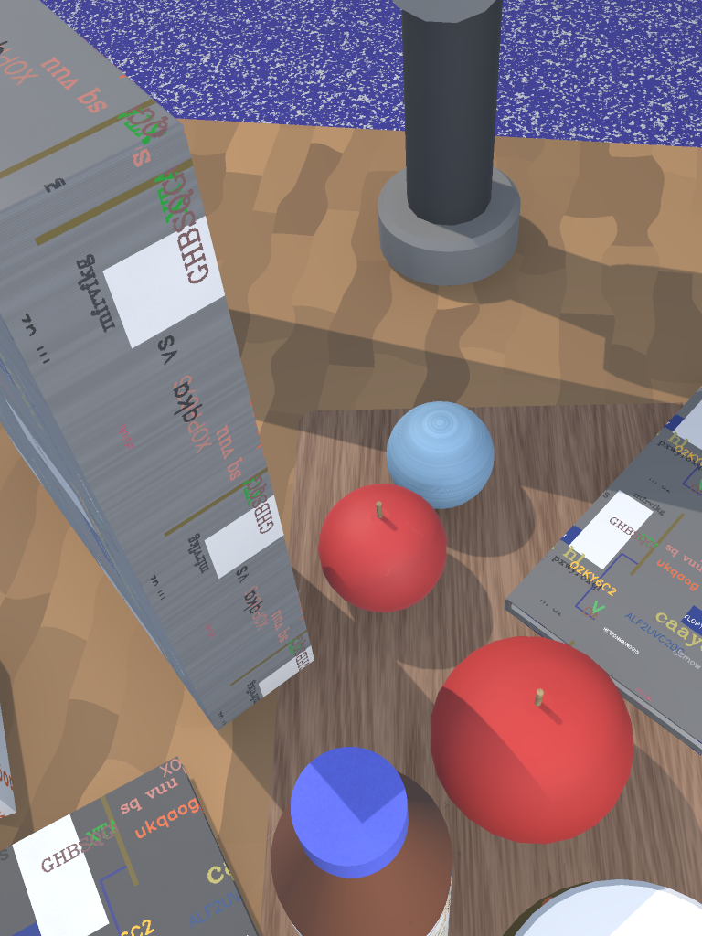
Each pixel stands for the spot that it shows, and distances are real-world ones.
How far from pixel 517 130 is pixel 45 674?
144.2cm

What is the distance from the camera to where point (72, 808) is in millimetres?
422

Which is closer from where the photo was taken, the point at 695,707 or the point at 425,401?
the point at 695,707

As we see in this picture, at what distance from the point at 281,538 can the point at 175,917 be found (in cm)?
15.8

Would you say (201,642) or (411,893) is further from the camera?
(201,642)

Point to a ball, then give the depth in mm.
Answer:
(441, 453), 456 mm

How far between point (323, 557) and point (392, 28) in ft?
5.494

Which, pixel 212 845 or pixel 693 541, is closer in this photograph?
pixel 212 845

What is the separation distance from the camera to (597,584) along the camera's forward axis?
453mm

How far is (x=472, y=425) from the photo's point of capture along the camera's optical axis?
46.5 centimetres

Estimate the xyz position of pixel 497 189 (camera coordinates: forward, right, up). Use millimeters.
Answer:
(581, 88, 166)

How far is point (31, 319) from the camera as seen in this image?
0.738 ft

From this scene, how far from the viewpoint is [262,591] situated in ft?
1.243

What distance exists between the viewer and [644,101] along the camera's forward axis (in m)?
1.680

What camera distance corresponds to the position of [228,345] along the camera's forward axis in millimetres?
274

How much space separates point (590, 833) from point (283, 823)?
169mm

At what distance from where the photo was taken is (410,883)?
26.8 cm

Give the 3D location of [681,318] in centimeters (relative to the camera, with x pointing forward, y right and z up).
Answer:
(55.9, 19.0, 8.6)
